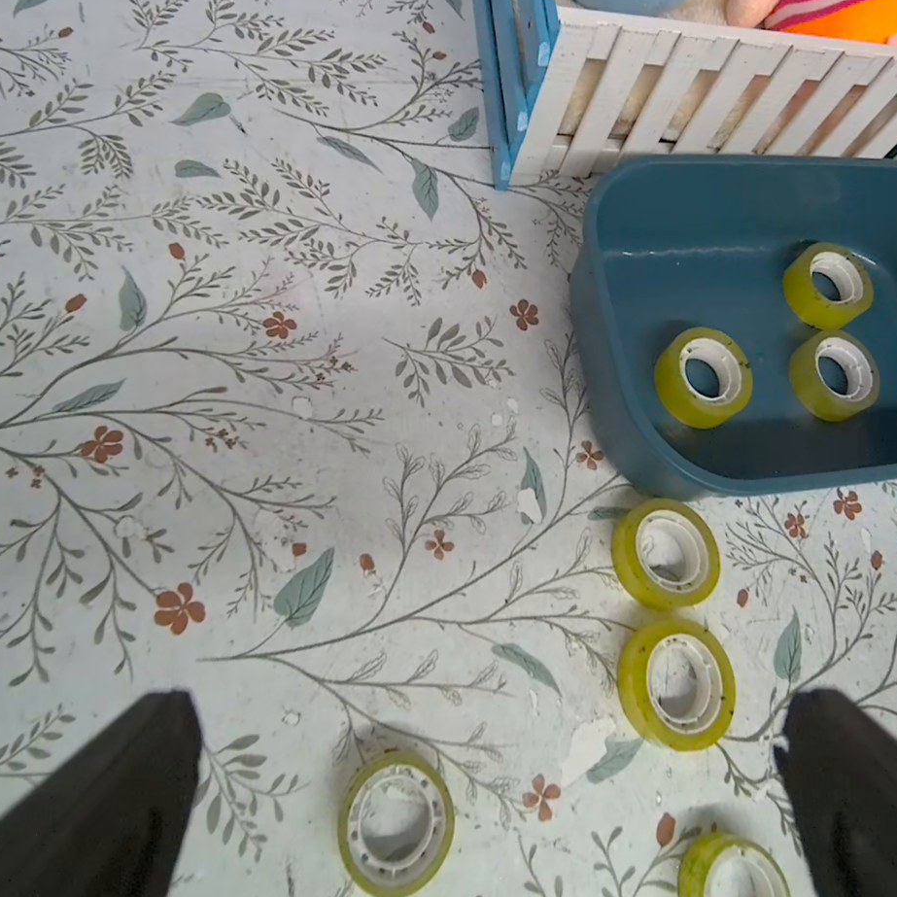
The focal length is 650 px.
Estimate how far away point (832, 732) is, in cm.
8.5
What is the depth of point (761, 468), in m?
0.348
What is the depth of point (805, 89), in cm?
37.2
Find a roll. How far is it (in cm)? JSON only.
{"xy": [706, 347], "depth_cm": 35.7}
